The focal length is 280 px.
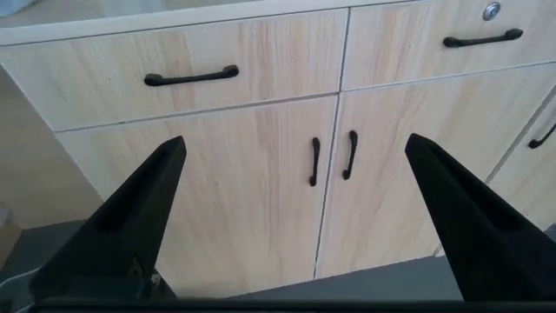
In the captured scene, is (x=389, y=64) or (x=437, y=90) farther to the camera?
(x=437, y=90)

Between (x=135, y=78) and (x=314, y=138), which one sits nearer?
(x=135, y=78)

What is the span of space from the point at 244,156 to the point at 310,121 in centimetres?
15.0

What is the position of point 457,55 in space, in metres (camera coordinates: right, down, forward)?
(0.328, -0.188, 0.520)

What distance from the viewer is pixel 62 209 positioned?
126.3cm

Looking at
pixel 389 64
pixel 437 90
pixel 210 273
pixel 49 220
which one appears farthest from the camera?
pixel 49 220

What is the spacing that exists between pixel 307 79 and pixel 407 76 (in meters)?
0.20

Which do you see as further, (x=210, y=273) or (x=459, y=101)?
(x=210, y=273)

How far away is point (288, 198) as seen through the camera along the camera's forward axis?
725 mm

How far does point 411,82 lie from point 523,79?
0.999ft

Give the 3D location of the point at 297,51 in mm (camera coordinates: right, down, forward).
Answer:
(29, -161, 433)

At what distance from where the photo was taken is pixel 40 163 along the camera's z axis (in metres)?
1.08

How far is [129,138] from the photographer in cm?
47.8

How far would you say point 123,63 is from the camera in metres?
0.39

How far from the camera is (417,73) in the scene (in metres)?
0.52

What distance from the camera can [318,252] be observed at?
3.343ft

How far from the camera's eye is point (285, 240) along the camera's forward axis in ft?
2.95

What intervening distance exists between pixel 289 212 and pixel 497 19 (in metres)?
0.59

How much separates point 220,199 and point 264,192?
105 mm

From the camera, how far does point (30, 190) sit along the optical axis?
3.779ft

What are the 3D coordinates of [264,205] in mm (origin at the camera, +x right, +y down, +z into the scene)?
(-35, 122, 725)

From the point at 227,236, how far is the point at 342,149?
0.41m

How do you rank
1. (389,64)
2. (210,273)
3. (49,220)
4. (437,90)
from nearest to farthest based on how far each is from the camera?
(389,64) → (437,90) → (210,273) → (49,220)
